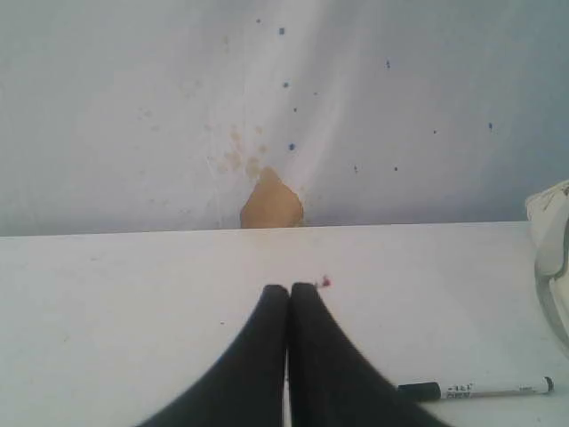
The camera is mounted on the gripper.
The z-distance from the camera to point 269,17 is 0.680 metres.
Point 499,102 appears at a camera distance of 0.751 metres.
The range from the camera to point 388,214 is 0.823 metres.
